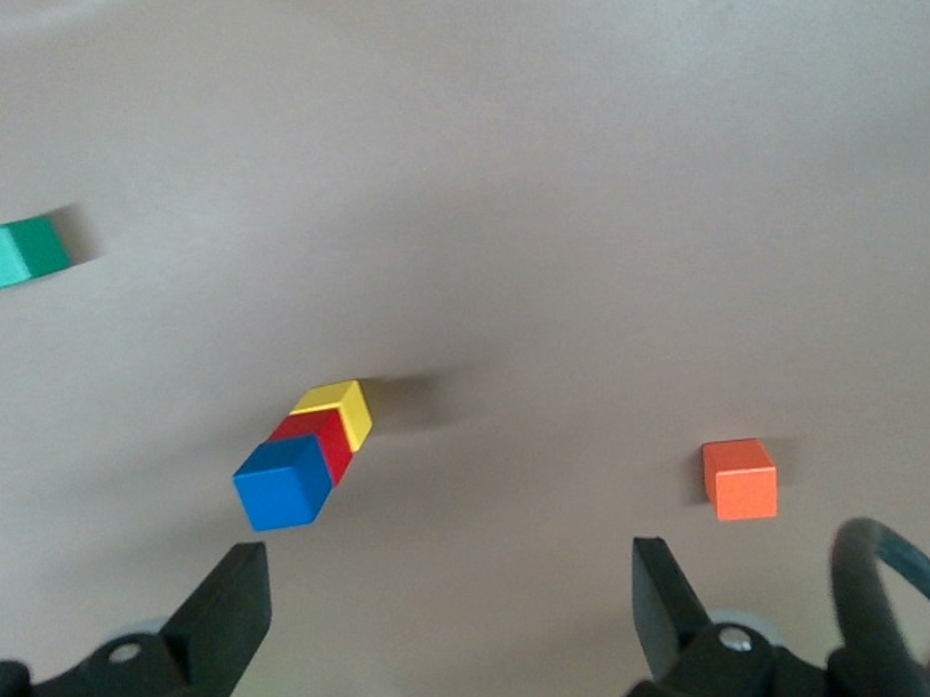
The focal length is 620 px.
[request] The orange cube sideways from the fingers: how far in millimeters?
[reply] Right by 224 mm
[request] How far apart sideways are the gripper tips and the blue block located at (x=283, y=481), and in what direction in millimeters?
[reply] Left by 136 mm
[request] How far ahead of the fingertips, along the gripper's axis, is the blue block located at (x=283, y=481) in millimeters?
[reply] ~272 mm
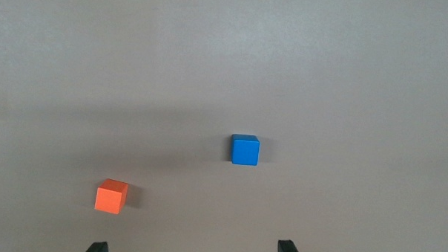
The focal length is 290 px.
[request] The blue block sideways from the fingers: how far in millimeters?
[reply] Right by 78 mm
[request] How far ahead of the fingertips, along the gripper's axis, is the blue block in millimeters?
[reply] ~385 mm
